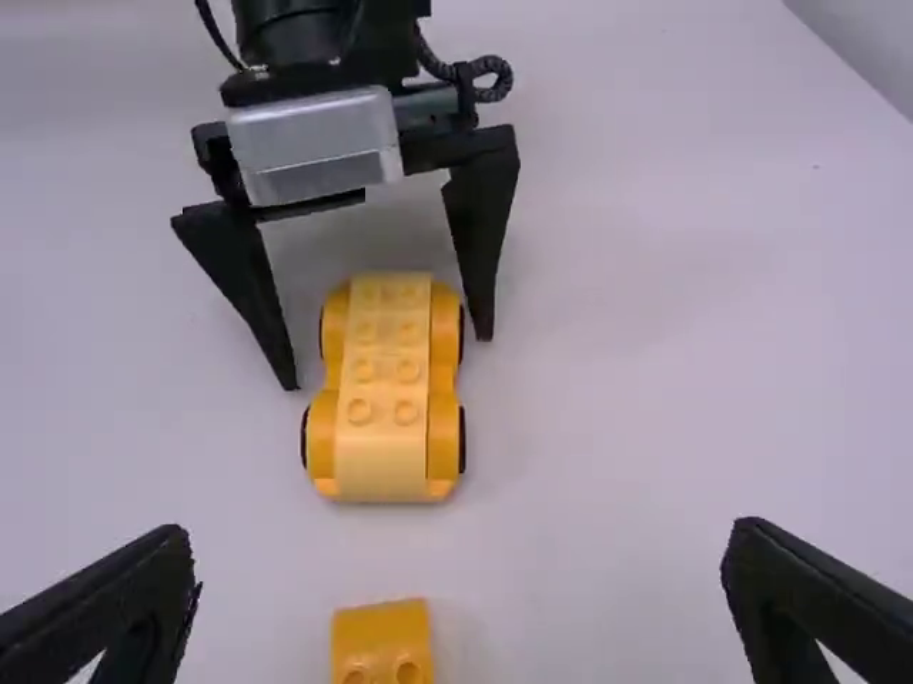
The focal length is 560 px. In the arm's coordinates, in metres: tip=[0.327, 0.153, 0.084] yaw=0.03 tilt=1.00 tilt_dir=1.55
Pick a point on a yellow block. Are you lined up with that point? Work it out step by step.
Yellow block: pixel (381, 643)
Where the gripper would land if it went straight down: (441, 621)
Offset right in the picture ≈ -0.019 m
Offset up in the picture ≈ -0.008 m
Picture right, in the arm's axes = (cos(yaw), sin(yaw)) = (cos(0.03), sin(0.03)) = (1.000, 0.030)
Picture up, in the arm's axes = (-sin(yaw), cos(yaw)) = (-0.030, 1.000)
Move = offset right · picture right + offset up · picture up = -0.019 · (1.000, 0.030) + (-0.008) · (-0.030, 1.000) = (-0.019, -0.009) m
New position = tip + move = (0.327, 0.153) + (-0.019, -0.009) = (0.308, 0.144) m
Length of the move = √((-0.019)² + (-0.009)²) = 0.021 m
Lined up (within 0.02 m)? 0.021 ≥ 0.02, so no
